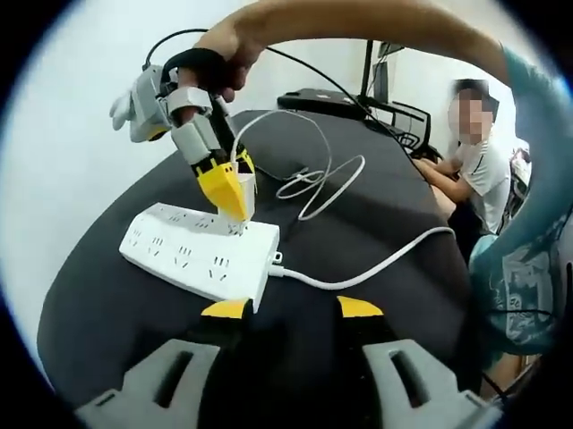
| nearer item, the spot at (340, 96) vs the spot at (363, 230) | the spot at (363, 230) |
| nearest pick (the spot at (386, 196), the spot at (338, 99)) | the spot at (386, 196) |
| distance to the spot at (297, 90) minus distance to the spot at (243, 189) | 1.426 m |
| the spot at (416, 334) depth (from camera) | 0.138 m |
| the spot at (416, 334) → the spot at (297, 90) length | 2.005 m |
